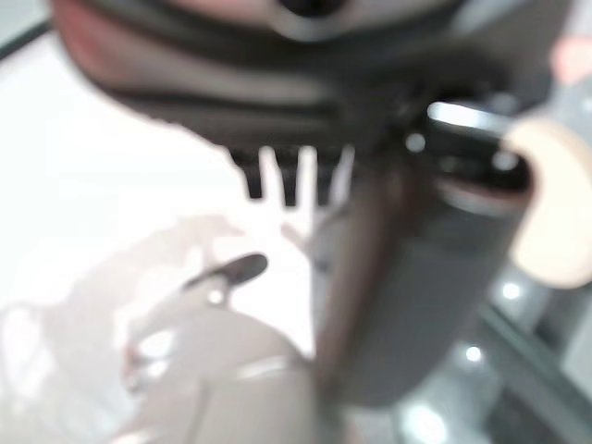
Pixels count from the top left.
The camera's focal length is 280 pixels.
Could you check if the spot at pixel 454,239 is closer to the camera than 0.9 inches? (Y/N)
N.

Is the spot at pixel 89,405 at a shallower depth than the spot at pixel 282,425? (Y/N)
N.

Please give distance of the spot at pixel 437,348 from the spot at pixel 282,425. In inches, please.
2.5

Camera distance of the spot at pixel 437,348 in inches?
3.0

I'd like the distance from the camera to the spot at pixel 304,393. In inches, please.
4.4

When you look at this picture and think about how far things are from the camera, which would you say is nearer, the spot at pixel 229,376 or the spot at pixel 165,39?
spot at pixel 165,39

